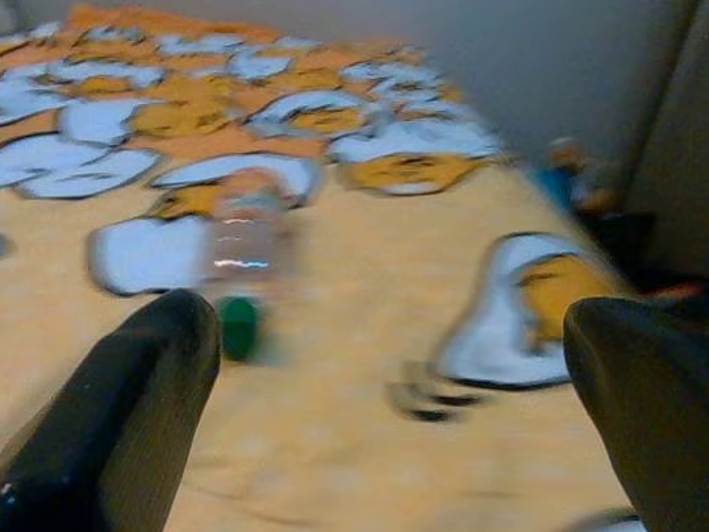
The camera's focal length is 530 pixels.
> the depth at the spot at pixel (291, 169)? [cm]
The camera is 49.5 cm from the spot at pixel (291, 169).
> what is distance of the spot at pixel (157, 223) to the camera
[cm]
Its depth is about 39.5 cm.
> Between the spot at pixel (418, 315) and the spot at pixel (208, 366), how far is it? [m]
0.217 m
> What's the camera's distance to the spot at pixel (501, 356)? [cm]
It's about 27.9 cm away.
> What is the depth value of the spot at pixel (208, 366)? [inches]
3.9 in from the camera.
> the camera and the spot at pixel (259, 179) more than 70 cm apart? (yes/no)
no
